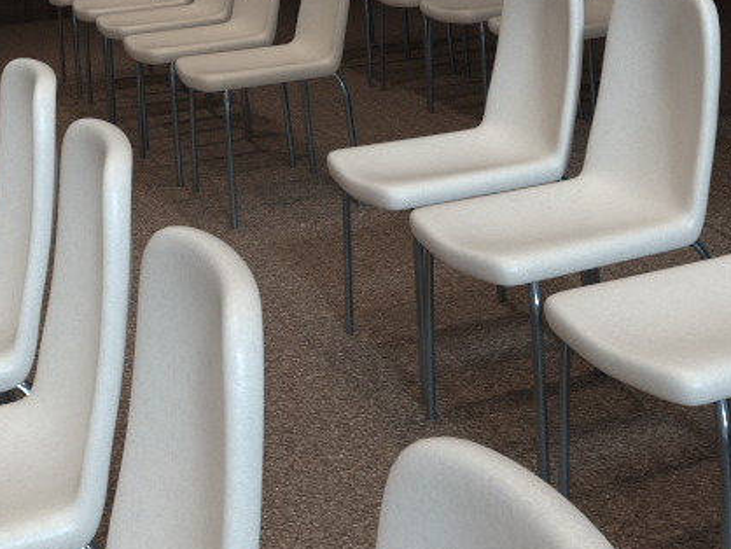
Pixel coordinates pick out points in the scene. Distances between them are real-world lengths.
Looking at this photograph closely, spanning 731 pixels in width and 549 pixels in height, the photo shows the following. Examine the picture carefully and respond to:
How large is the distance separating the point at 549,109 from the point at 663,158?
53cm

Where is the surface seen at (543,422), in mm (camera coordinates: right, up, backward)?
(322, -262, -2827)

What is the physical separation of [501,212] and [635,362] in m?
0.85

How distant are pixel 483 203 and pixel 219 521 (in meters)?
1.68

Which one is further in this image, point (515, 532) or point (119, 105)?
point (119, 105)

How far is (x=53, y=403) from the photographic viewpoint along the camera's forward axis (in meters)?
2.27

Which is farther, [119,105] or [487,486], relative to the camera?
[119,105]

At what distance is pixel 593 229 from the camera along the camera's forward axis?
2.94 meters

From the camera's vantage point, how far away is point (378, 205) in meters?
3.34

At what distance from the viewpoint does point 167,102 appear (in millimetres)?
6821

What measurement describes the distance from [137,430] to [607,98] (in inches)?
68.8

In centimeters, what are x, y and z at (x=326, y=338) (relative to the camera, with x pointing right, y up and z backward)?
(-9, -15, -385)

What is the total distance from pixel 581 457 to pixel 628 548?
1.23 feet

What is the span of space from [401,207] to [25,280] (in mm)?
1026

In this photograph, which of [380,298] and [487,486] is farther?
[380,298]

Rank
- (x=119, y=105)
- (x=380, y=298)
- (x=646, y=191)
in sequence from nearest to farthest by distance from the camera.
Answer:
(x=646, y=191), (x=380, y=298), (x=119, y=105)

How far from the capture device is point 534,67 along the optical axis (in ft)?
11.9

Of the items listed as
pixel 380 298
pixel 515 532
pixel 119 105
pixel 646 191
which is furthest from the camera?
pixel 119 105

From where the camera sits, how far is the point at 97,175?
213 centimetres

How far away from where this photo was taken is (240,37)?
552 cm

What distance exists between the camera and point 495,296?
13.2 feet

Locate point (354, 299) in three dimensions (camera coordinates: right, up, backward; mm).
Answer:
(-27, -61, -4101)

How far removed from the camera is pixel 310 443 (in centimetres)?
327
